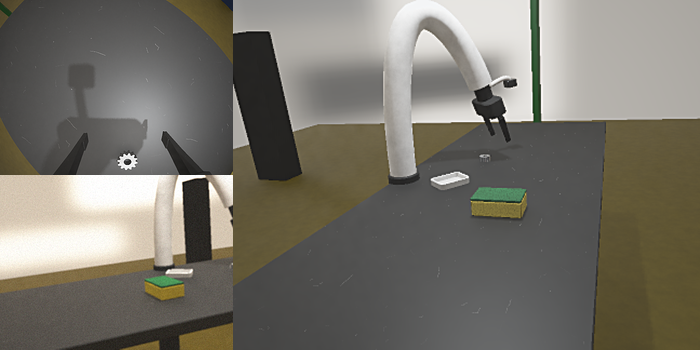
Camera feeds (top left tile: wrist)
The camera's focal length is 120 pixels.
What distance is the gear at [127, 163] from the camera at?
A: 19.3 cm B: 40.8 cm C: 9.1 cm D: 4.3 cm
A
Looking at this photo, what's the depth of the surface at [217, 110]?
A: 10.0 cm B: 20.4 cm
B
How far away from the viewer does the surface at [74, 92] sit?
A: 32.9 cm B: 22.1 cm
B
